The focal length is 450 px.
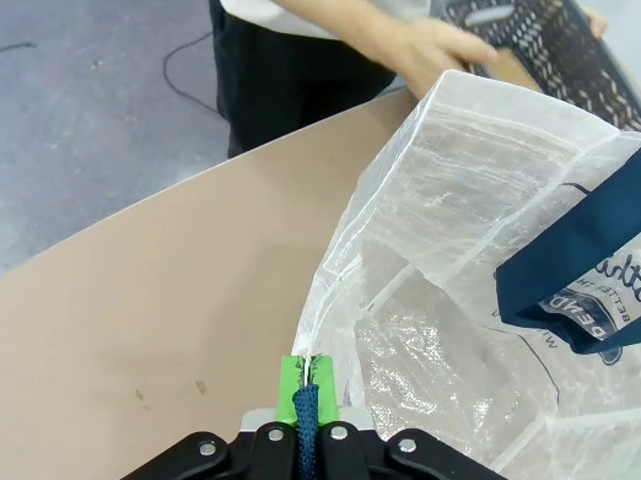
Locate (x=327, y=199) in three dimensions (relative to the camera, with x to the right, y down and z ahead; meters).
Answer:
(0.007, -0.042, 0.456)

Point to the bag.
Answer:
[513,324]

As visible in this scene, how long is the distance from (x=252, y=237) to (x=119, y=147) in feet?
3.77

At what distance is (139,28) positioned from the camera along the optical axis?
4.996ft

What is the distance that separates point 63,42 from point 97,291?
5.208 ft

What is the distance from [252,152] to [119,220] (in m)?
0.15

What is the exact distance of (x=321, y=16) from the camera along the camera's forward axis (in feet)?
1.27

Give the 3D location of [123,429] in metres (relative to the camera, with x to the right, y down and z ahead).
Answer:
(-0.182, 0.173, 0.357)

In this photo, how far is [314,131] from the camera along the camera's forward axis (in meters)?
0.48

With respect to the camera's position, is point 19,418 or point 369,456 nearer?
point 369,456

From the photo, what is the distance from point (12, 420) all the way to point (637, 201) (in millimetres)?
529

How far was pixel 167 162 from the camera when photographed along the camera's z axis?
1.37 m

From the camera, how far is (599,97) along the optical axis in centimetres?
39.4

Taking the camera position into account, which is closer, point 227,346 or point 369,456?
point 369,456

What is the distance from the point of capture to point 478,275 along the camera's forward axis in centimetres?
33.3

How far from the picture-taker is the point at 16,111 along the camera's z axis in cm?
134.6

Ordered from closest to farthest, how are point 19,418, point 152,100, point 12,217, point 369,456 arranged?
point 369,456
point 19,418
point 12,217
point 152,100

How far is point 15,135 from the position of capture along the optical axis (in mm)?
1318
